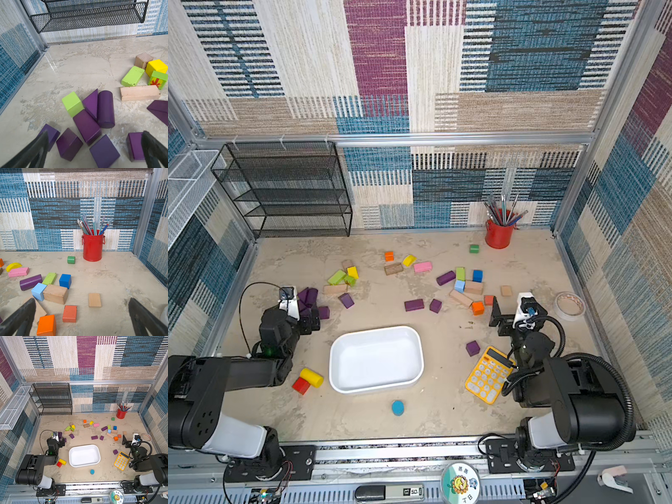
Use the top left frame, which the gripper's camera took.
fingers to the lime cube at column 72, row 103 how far 0.092 m
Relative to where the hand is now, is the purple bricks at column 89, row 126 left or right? Left
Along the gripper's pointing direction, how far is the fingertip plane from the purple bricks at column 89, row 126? 0.045 m
